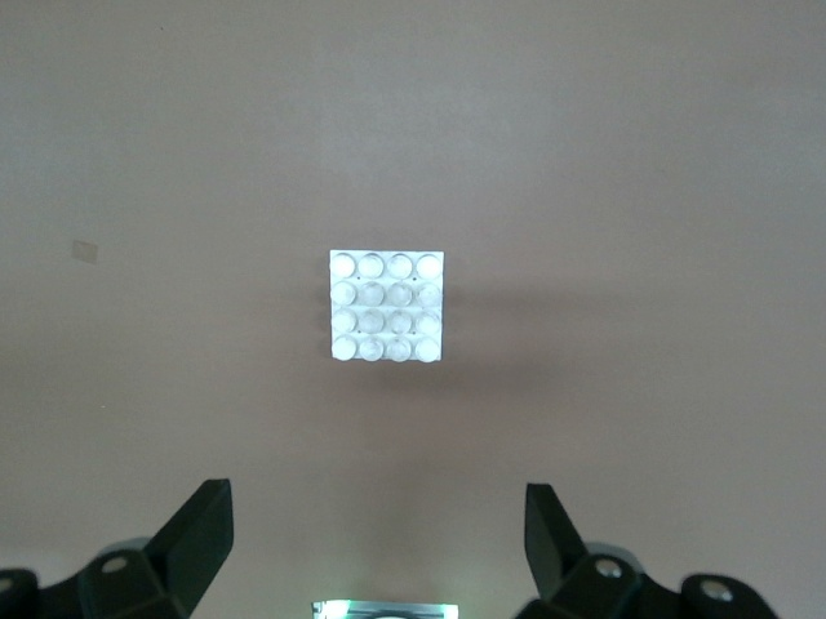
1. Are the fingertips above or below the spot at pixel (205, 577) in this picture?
Above.
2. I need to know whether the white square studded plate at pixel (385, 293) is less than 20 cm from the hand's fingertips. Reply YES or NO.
NO.
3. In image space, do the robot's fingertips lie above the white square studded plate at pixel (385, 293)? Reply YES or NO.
NO.
